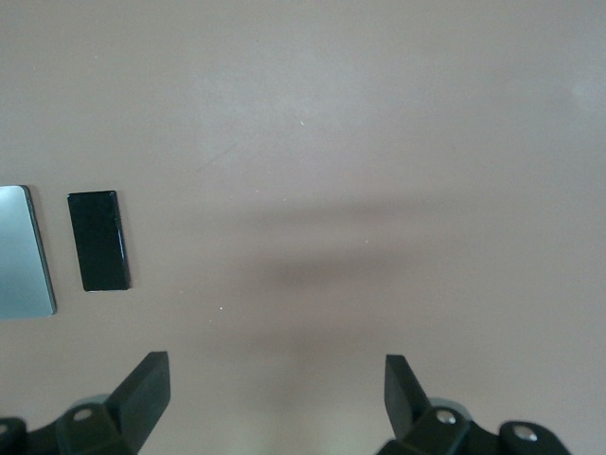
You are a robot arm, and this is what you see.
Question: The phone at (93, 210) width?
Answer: About 3.0 inches

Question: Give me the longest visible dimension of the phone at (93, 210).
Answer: About 6.0 inches

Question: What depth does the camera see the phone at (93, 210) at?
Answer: About 21.8 inches

